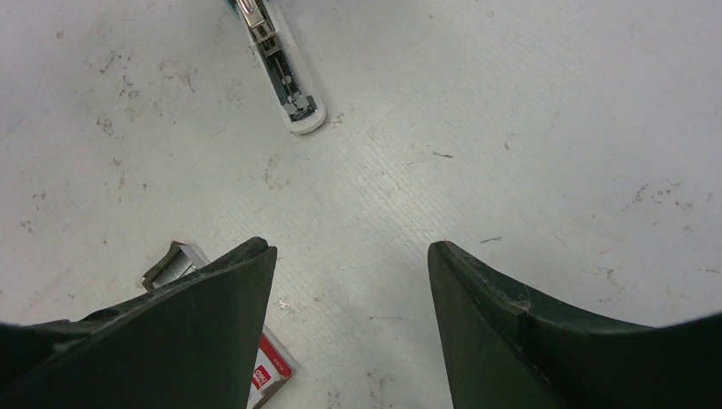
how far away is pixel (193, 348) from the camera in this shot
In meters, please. 0.077m
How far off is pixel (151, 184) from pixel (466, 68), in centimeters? 23.9cm
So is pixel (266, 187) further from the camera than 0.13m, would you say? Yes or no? yes
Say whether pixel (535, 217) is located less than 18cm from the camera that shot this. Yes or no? no
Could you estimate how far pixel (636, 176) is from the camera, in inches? 8.7in
